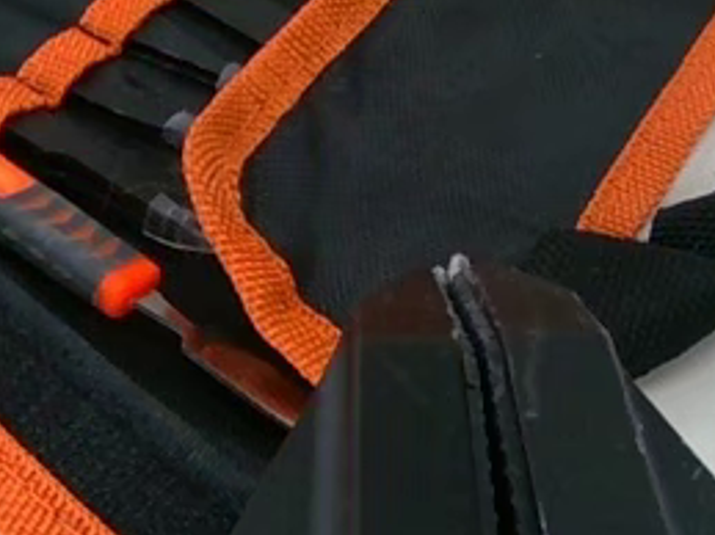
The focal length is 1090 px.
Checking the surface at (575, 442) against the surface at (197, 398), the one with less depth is the surface at (575, 442).
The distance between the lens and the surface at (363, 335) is 79 millimetres.
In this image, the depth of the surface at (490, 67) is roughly 185 millimetres.
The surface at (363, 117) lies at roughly 179 millimetres from the camera.
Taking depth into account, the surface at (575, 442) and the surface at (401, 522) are 12 millimetres apart.
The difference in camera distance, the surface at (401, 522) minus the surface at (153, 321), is -98 millimetres.
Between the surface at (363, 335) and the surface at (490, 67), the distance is 115 millimetres.
